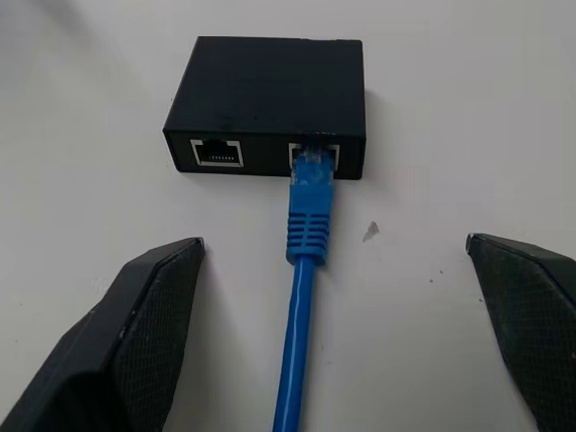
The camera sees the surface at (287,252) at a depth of 10.1 centimetres.
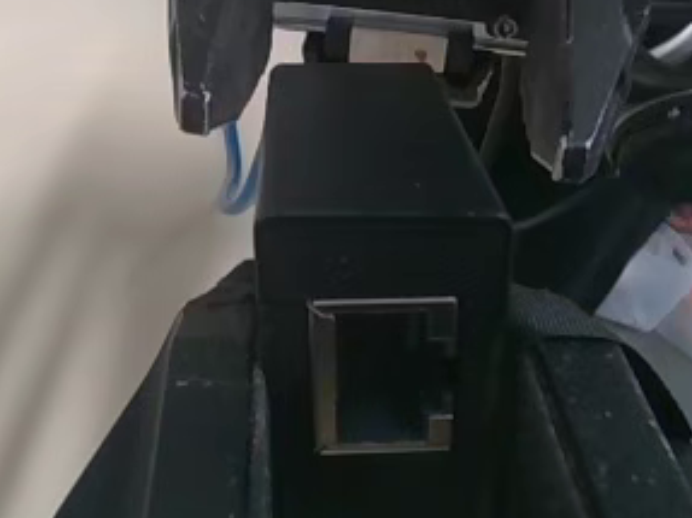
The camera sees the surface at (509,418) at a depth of 7.9 centimetres.
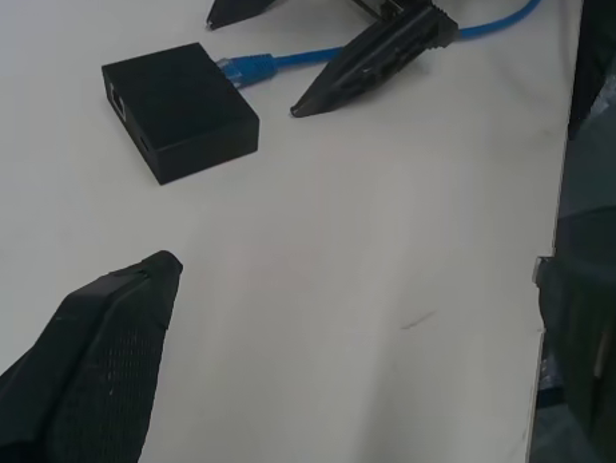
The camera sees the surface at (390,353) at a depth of 17.8 centimetres.
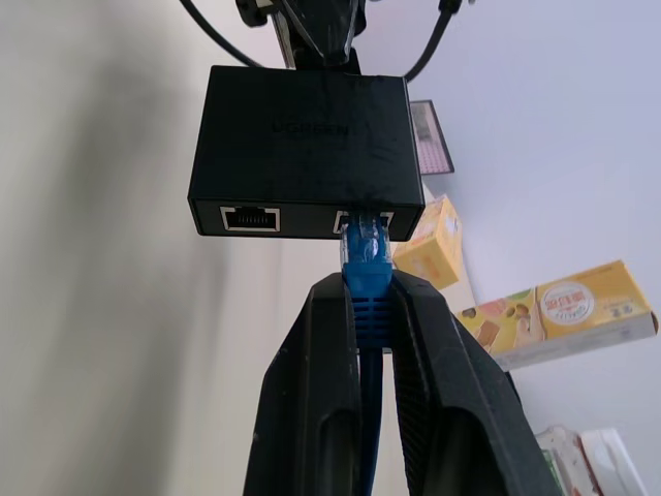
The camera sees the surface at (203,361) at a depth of 20.4 centimetres.
